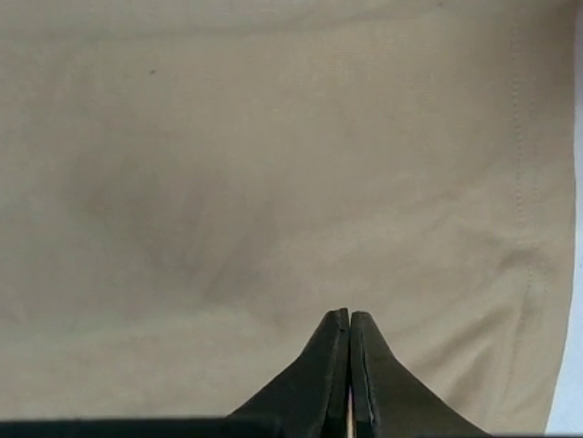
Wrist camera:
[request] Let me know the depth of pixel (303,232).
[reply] Its depth is about 7.6 in.
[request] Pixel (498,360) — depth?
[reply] 8.8 in.
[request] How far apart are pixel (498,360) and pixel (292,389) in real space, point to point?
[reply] That's roughly 6.3 in.
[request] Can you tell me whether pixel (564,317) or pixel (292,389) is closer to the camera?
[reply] I'd say pixel (292,389).
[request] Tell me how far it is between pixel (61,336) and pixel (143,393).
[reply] Roughly 1.3 in.
